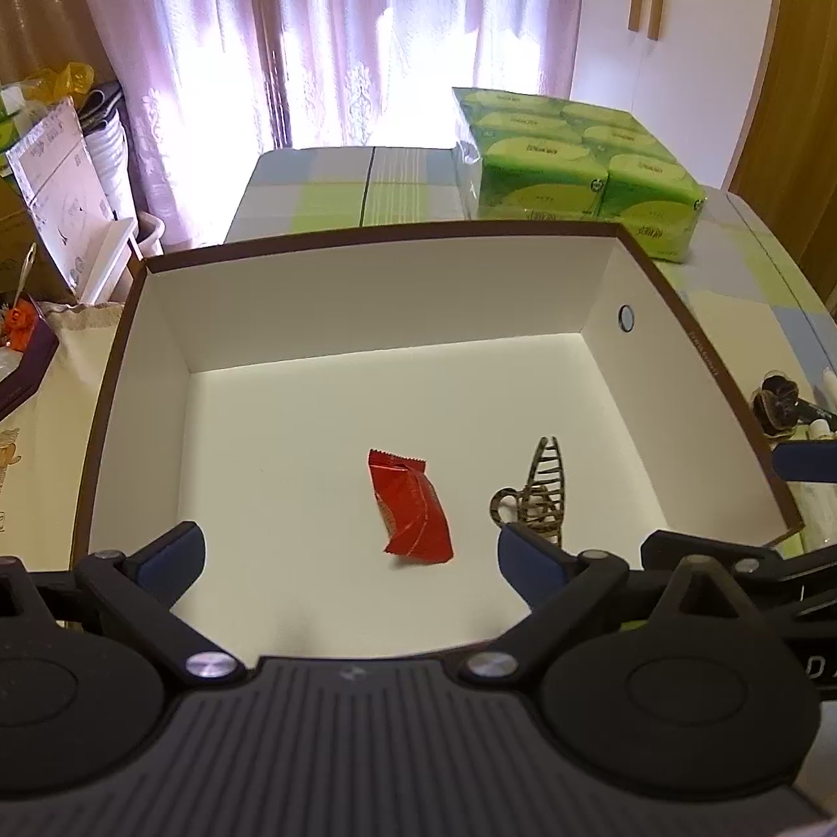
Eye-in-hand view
Compare the red snack wrapper located at column 409, row 508 with the small dark tray located at column 8, row 393: which one is closer to the camera? -> The red snack wrapper.
Does the red snack wrapper located at column 409, row 508 measure less than 79 millimeters from side to side? -> Yes.
